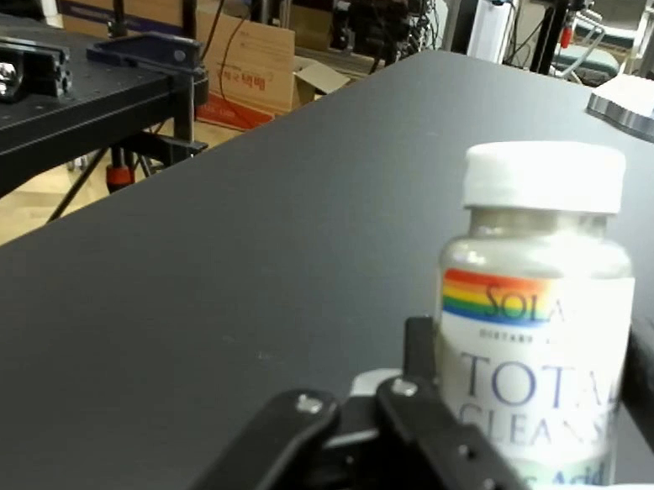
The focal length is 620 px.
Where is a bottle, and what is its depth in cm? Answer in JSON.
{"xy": [537, 276], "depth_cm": 13.6}
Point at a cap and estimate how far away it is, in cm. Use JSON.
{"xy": [540, 175], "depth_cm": 13.9}
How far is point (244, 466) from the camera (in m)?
0.099
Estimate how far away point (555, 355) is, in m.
0.138
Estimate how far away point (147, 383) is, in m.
0.233
